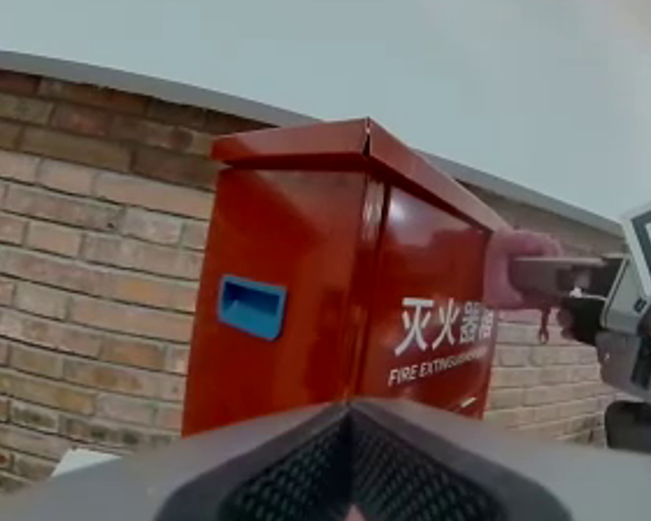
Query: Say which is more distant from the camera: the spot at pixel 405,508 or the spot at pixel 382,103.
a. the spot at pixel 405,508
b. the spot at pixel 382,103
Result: b.
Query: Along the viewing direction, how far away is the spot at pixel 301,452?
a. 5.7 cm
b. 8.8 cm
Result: b.
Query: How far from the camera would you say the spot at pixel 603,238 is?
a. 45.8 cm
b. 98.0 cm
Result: b.
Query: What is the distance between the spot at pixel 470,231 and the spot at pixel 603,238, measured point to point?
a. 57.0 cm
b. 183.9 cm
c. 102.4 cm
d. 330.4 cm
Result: c.
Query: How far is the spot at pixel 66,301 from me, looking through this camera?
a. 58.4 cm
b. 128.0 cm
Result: a.
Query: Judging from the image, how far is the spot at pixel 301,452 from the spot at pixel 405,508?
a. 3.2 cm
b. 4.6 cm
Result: a.
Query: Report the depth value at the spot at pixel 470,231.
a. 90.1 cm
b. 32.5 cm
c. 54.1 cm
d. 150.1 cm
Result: b.
